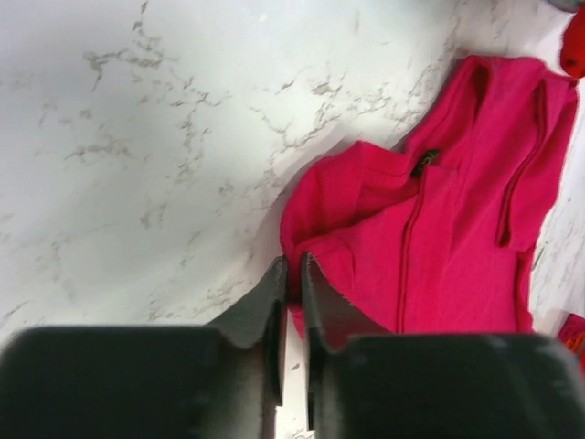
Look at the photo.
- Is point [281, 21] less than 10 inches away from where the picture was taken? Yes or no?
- yes
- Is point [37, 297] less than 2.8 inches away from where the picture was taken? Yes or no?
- no
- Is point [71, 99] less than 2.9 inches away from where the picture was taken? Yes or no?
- no
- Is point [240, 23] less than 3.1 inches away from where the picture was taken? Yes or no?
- no
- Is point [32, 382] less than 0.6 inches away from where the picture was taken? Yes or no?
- no
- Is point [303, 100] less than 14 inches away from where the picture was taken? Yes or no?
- yes
